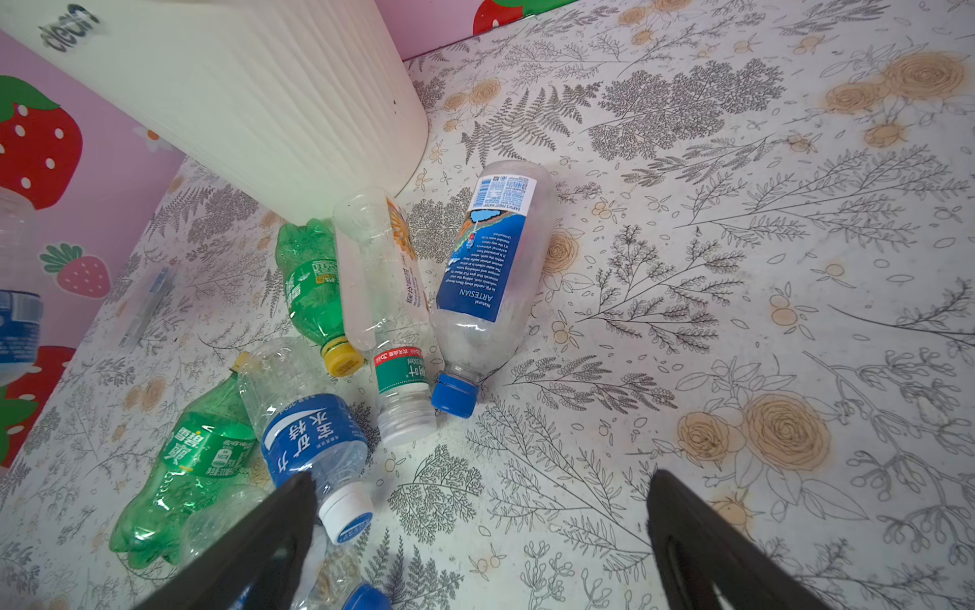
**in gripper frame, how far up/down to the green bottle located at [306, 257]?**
The gripper should go 2.4 centimetres down.

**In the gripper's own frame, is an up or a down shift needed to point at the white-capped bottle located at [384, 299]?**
Move the gripper down.

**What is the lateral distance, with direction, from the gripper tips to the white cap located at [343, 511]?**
It's 8.8 centimetres to the left.

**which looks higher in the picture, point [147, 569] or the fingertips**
In the picture, the fingertips appear higher than point [147, 569].

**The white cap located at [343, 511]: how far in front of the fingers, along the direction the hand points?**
7.8 centimetres in the pointing direction.

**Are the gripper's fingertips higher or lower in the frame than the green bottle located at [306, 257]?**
In the frame, the gripper's fingertips appear lower than the green bottle located at [306, 257].

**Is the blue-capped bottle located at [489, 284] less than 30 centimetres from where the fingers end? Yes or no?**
yes

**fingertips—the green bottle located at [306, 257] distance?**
Estimated at 28.8 centimetres.

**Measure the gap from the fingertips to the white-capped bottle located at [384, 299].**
My estimate: 18.6 centimetres.

